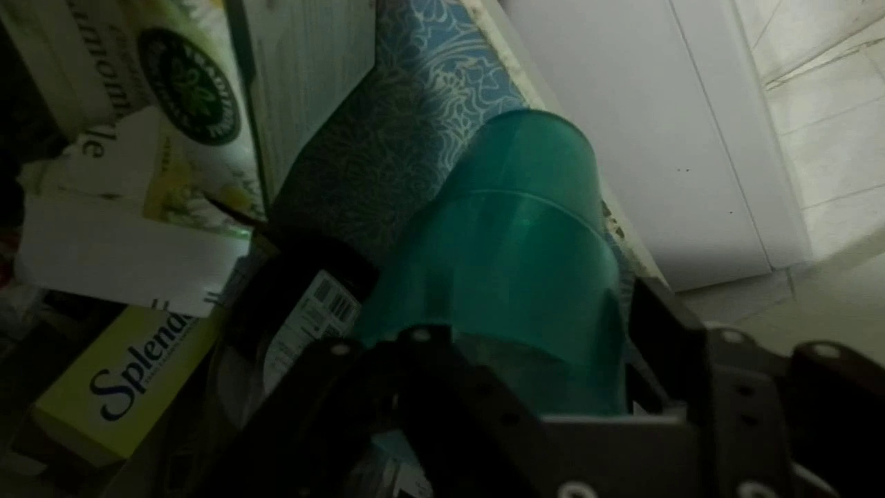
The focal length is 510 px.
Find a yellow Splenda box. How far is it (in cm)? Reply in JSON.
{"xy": [125, 381], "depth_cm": 25.3}
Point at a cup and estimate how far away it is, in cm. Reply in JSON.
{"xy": [518, 276], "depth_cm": 14.4}
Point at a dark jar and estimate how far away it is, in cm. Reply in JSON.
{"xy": [311, 298], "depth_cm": 29.4}
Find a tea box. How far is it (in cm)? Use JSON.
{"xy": [200, 90], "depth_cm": 13.0}
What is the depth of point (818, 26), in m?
0.488
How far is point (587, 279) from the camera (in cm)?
15.4
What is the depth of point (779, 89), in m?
0.525
